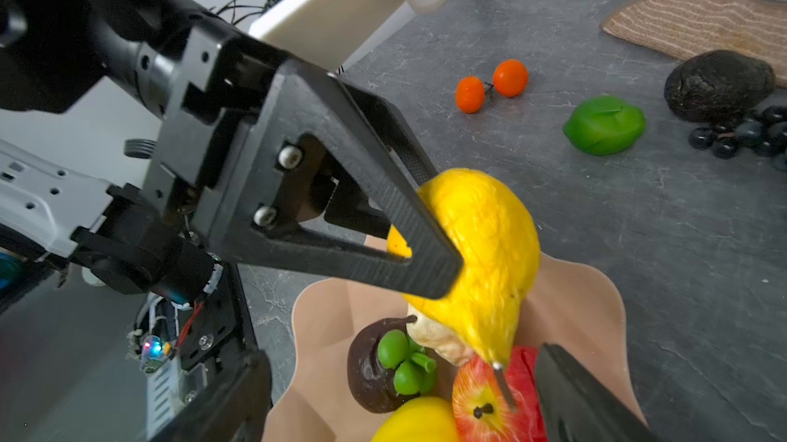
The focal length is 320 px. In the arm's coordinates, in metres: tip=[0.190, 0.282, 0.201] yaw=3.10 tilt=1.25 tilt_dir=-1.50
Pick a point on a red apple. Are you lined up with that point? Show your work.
Red apple: at (489, 415)
Spot straight below the gripper: (470, 426)
Gap right in the image ≈ 0.011 m
Gap up in the image ≈ 0.004 m
Image right, in the arm's axes = (cos(yaw), sin(yaw)) = (cos(3.10), sin(3.10)) = (-0.999, 0.042)
Image up, in the arm's axes = (-sin(yaw), cos(yaw)) = (-0.042, -0.999)
Move = gap right × image right + gap up × image up = 0.011 × (-0.999, 0.042) + 0.004 × (-0.042, -0.999) = (-0.011, -0.004) m
Goal = tip + move = (0.190, 0.282) + (-0.011, -0.004) = (0.179, 0.278) m
Length of the move = √((-0.011)² + (-0.004)²) = 0.012 m
Lined up (within 0.02 m)? 0.012 < 0.02, so yes
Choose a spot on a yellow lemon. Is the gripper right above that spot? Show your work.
Yellow lemon: at (485, 240)
Spot straight below the gripper: (470, 426)
Gap right in the image ≈ 0.031 m
Gap up in the image ≈ 0.027 m
Image right, in the arm's axes = (cos(yaw), sin(yaw)) = (cos(3.10), sin(3.10)) = (-0.999, 0.042)
Image up, in the arm's axes = (-sin(yaw), cos(yaw)) = (-0.042, -0.999)
Move = gap right × image right + gap up × image up = 0.031 × (-0.999, 0.042) + 0.027 × (-0.042, -0.999) = (-0.032, -0.026) m
Goal = tip + move = (0.190, 0.282) + (-0.032, -0.026) = (0.158, 0.256) m
Length of the move = √((-0.032)² + (-0.026)²) = 0.041 m
Lined up (within 0.02 m)? 0.041 ≥ 0.02, so no
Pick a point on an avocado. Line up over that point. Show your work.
Avocado: at (720, 84)
Spot straight below the gripper: (470, 426)
Gap right in the image ≈ 0.248 m
Gap up in the image ≈ 0.215 m
Image right, in the arm's axes = (cos(yaw), sin(yaw)) = (cos(3.10), sin(3.10)) = (-0.999, 0.042)
Image up, in the arm's axes = (-sin(yaw), cos(yaw)) = (-0.042, -0.999)
Move = gap right × image right + gap up × image up = 0.248 × (-0.999, 0.042) + 0.215 × (-0.042, -0.999) = (-0.257, -0.204) m
Goal = tip + move = (0.190, 0.282) + (-0.257, -0.204) = (-0.067, 0.078) m
Length of the move = √((-0.257)² + (-0.204)²) = 0.328 m
Lined up already (within 0.02 m)? 0.328 ≥ 0.02, so no
